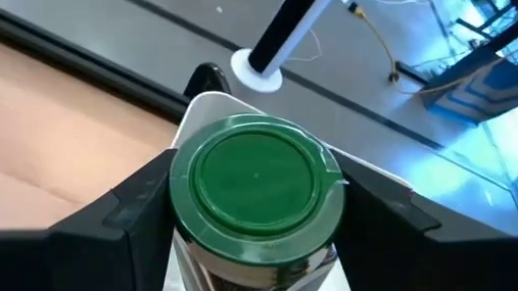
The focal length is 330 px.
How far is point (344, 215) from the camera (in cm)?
8.4
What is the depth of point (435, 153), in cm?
199.3
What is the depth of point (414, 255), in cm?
6.1
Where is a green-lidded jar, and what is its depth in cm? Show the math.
Location: (256, 186)
Endpoints: (176, 212), (343, 191)
Apparent size = √((343 - 176)² + (212 - 191)²) = 168 px
Actual size ≈ 4.0 cm
Distance = focal length · actual size / apparent size = 330 · 4.0 / 168 = 7.9 cm
